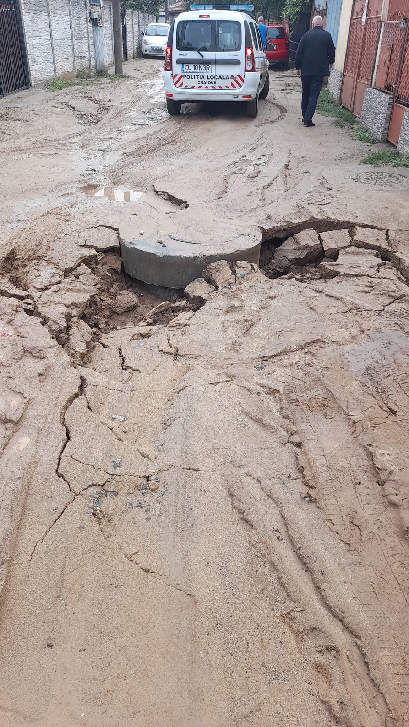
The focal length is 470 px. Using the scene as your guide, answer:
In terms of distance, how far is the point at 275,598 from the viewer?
2082 millimetres

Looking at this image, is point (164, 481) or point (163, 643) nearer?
point (163, 643)

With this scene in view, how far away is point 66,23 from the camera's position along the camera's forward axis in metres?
14.9

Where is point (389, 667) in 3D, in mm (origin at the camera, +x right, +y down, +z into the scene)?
(742, 1220, 1875)

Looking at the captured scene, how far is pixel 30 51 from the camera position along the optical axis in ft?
41.6

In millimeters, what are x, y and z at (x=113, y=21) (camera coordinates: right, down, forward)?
(-2998, -11307, 15430)

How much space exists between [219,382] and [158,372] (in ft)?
1.61

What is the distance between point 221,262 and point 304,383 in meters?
1.89

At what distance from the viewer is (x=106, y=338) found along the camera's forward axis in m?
3.96

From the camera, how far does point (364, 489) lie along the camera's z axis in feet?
8.27

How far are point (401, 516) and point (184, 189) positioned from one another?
5.40 meters

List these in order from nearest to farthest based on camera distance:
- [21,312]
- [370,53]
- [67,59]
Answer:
1. [21,312]
2. [370,53]
3. [67,59]

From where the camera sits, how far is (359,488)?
2.53m

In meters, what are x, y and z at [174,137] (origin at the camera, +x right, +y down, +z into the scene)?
(-0.59, -4.48, 9.24)

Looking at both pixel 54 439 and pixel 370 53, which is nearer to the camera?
pixel 54 439

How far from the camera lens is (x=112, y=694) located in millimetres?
1785

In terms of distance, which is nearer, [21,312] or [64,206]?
[21,312]

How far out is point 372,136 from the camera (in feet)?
29.2

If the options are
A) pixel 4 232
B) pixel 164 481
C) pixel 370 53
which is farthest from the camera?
pixel 370 53

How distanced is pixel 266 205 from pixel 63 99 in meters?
9.07

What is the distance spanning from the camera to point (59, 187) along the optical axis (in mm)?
6699

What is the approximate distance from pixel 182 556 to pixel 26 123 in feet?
34.2

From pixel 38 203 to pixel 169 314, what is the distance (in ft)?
9.82
